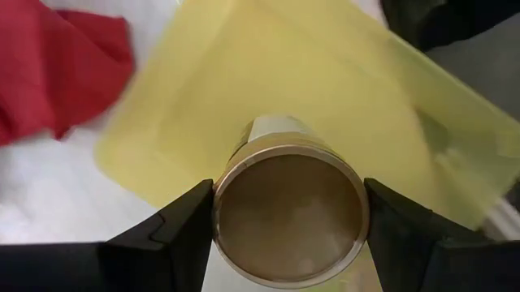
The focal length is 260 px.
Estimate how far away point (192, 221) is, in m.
0.075
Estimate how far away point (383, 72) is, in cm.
23.9
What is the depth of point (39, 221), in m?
0.254
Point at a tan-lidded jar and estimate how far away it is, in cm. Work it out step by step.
Location: (291, 206)
Edge pixels: (233, 267), (335, 154)
Apparent span = √((335 − 233)² + (267 − 154)²) = 152 px
True span ≈ 5.5 cm
Depth = focal length × true span / apparent span = 260 × 5.5 / 152 = 9.4 cm
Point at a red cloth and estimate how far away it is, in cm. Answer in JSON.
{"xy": [67, 57], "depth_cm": 19.3}
